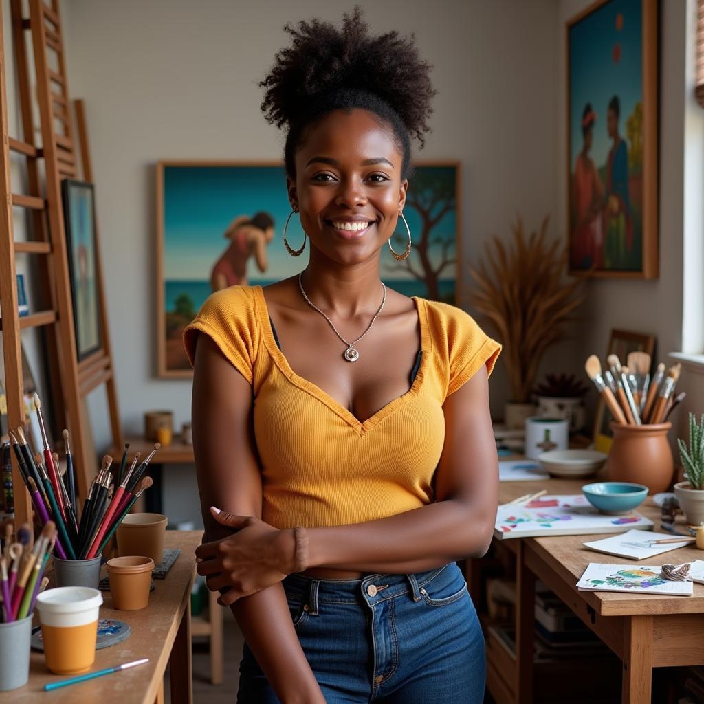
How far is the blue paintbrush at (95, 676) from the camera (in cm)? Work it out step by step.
Edge pixels: (43, 689), (148, 660)
Real span parallel to the image plane ≈ 14.6 cm
Span in pixels = √((148 - 43)² + (689 - 660)²) = 109 px
Focal length ≈ 970 px
Depth = focal length × real span / span in pixels = 970 × 14.6 / 109 = 129.9 cm
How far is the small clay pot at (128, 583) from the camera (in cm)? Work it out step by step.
Edge pixels: (130, 556), (130, 611)
Real span parallel to the image plane ≈ 8.8 cm
Span in pixels = 611 - 556 = 55 px
Depth = focal length × real span / span in pixels = 970 × 8.8 / 55 = 155.2 cm
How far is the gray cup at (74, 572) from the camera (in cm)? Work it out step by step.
Edge pixels: (53, 571), (100, 571)
Real span parallel to the image plane ≈ 7.4 cm
Span in pixels = 100 - 53 = 47 px
Depth = focal length × real span / span in pixels = 970 × 7.4 / 47 = 152.7 cm
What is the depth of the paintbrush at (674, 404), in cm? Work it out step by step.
Edge pixels: (683, 391), (661, 422)
Real span parallel to the image plane ≈ 10.5 cm
Span in pixels = √((683 - 661)² + (422 - 391)²) = 38 px
Depth = focal length × real span / span in pixels = 970 × 10.5 / 38 = 268.0 cm
